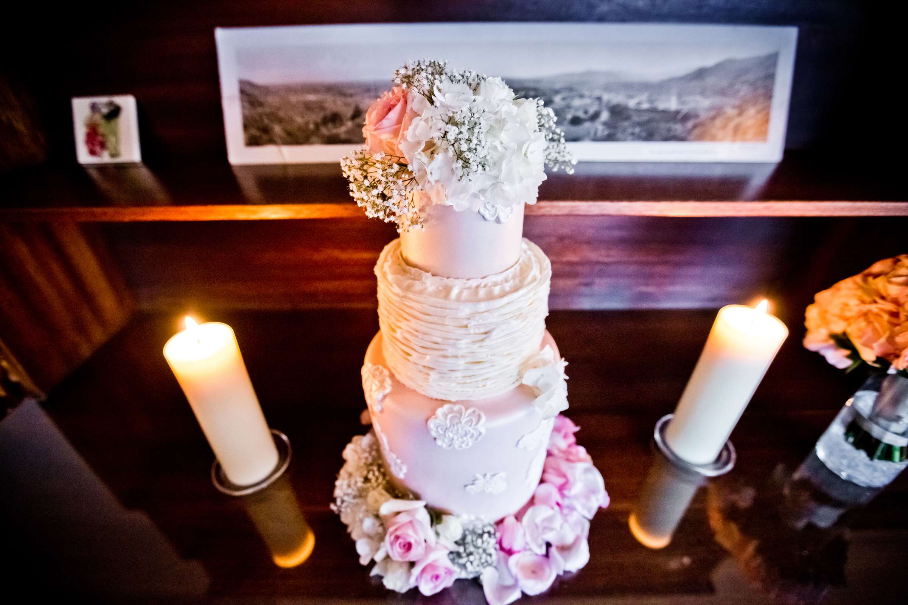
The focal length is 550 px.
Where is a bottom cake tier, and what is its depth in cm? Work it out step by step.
Pixel: (460, 441)
Endpoints: (370, 415), (544, 461)
Size in the image = √((544 − 370)² + (461 − 415)²) = 180 px
True size ≈ 18.5 cm
Depth = focal length × true size ÷ size in the image = 550 × 18.5 ÷ 180 = 56.5 cm
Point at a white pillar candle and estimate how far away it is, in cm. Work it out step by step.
Pixel: (223, 399)
Endpoints: (186, 317), (259, 481)
Size in the image = √((259 − 186)² + (481 − 317)²) = 180 px
True size ≈ 20.0 cm
Depth = focal length × true size ÷ size in the image = 550 × 20.0 ÷ 180 = 61.1 cm
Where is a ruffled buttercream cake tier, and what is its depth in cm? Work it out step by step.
Pixel: (462, 324)
Endpoints: (382, 332), (548, 314)
Size in the image = √((548 − 382)² + (332 − 314)²) = 167 px
True size ≈ 15.4 cm
Depth = focal length × true size ÷ size in the image = 550 × 15.4 ÷ 167 = 50.7 cm
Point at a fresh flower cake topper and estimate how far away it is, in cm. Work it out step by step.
Pixel: (451, 147)
Endpoints: (341, 162), (562, 136)
Size in the image = √((562 − 341)² + (162 − 136)²) = 223 px
True size ≈ 17.5 cm
Depth = focal length × true size ÷ size in the image = 550 × 17.5 ÷ 223 = 43.2 cm
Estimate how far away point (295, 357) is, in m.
0.863
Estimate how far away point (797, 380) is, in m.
0.814
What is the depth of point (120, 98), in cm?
70.9
